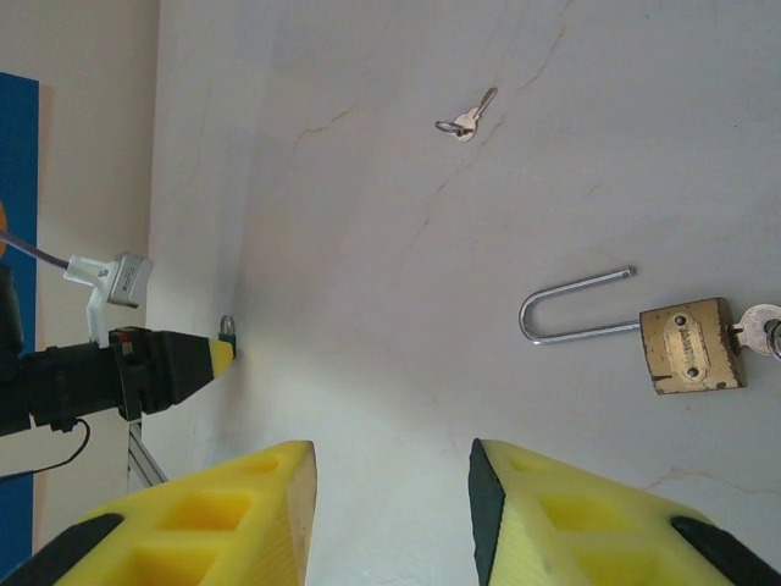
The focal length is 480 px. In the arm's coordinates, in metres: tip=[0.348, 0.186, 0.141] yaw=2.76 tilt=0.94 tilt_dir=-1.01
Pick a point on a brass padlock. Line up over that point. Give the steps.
Brass padlock: at (690, 346)
Where the gripper would land: (648, 390)
Gap right in the picture ≈ 0.018 m
Gap up in the picture ≈ 0.019 m
Picture right, in the arm's axes = (cos(yaw), sin(yaw)) = (cos(2.76), sin(2.76)) = (-0.928, 0.372)
Picture up, in the arm's axes = (-sin(yaw), cos(yaw)) = (-0.372, -0.928)
Move = gap right × picture right + gap up × picture up = 0.018 × (-0.928, 0.372) + 0.019 × (-0.372, -0.928) = (-0.024, -0.011) m
Goal = tip + move = (0.348, 0.186) + (-0.024, -0.011) = (0.324, 0.175) m
Length of the move = √((-0.024)² + (-0.011)²) = 0.026 m
Lined up before the move (within 0.02 m)? 0.026 ≥ 0.02, so no
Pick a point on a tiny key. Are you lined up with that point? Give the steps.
Tiny key: at (466, 120)
Where the gripper would land: (648, 390)
Gap right in the picture ≈ -0.085 m
Gap up in the picture ≈ 0.128 m
Picture right, in the arm's axes = (cos(yaw), sin(yaw)) = (cos(2.76), sin(2.76)) = (-0.928, 0.372)
Picture up, in the arm's axes = (-sin(yaw), cos(yaw)) = (-0.372, -0.928)
Move = gap right × picture right + gap up × picture up = -0.085 × (-0.928, 0.372) + 0.128 × (-0.372, -0.928) = (0.031, -0.150) m
Goal = tip + move = (0.348, 0.186) + (0.031, -0.150) = (0.379, 0.036) m
Length of the move = √(0.031² + (-0.150)²) = 0.153 m
Lined up (within 0.02 m)? 0.153 ≥ 0.02, so no
